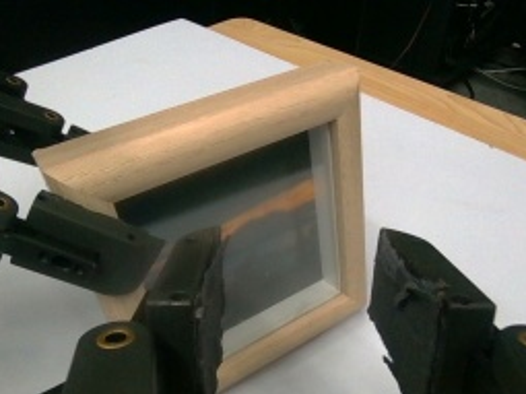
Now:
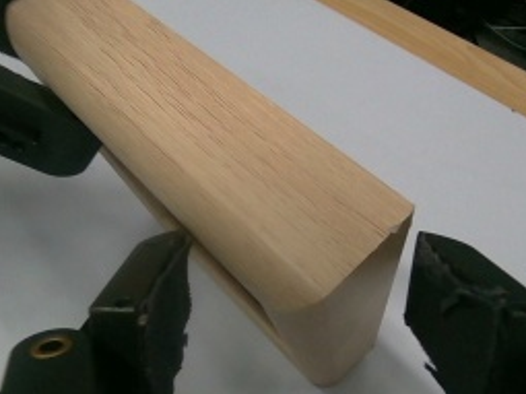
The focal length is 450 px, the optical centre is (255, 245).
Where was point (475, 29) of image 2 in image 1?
[467, 75]
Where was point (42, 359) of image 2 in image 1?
on the gripper
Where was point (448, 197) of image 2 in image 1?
[437, 226]
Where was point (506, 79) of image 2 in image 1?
[485, 120]
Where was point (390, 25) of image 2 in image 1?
[376, 84]
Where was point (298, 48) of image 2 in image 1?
hidden
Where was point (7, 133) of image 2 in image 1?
moved
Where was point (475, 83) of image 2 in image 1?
[457, 126]
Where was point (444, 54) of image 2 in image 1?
[427, 104]
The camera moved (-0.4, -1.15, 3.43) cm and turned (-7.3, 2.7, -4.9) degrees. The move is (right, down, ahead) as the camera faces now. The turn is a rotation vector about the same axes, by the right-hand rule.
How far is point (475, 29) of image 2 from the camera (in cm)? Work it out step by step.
In image 1: (467, 75)
Lens distortion: small
Without the rotation = (467, 75) rotated by (7.3, -2.7, 4.9) degrees = (469, 30)
Shift in x = 469 − 475 = -6 px, too small to triangulate
Depth ≈ 155.1 cm
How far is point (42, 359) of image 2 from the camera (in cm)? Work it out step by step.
In image 1: it moves with the camera, so can't triangulate
Depth ≈ 6.3 cm
